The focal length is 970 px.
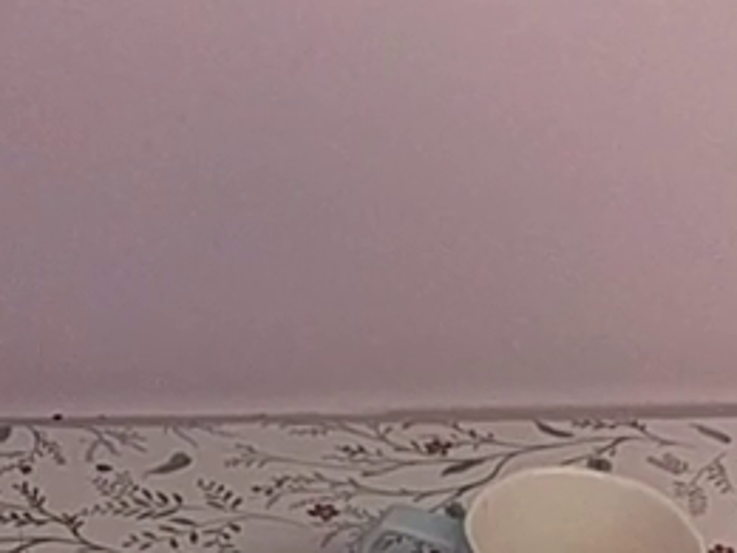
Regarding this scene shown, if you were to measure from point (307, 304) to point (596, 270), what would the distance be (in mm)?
180

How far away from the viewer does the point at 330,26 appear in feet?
1.68

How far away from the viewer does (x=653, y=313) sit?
24.03 inches

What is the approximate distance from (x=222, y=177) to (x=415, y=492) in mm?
204

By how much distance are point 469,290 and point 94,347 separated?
0.23 meters

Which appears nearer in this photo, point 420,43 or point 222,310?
point 420,43

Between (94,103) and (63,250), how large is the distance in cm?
8.8

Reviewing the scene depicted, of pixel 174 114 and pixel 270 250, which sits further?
pixel 270 250

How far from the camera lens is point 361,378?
598mm

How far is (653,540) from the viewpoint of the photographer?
0.32m

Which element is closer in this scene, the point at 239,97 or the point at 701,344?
the point at 239,97

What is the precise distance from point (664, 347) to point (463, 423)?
153 millimetres

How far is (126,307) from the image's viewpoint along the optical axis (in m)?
0.56

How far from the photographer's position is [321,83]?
523mm

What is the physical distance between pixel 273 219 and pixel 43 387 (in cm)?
17.6

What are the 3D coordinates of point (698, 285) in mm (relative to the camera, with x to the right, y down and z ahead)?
(215, 3, 606)

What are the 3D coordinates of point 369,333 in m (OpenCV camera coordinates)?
(0.001, 0.034, 0.587)

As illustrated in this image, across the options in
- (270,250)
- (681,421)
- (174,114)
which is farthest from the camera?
(681,421)

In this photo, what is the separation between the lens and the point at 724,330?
0.62m

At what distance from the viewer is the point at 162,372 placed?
577 millimetres

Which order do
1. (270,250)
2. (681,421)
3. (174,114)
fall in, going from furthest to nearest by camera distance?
1. (681,421)
2. (270,250)
3. (174,114)

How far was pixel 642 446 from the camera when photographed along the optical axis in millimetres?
569

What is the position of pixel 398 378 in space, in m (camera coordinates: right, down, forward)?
(0.019, 0.064, 0.601)
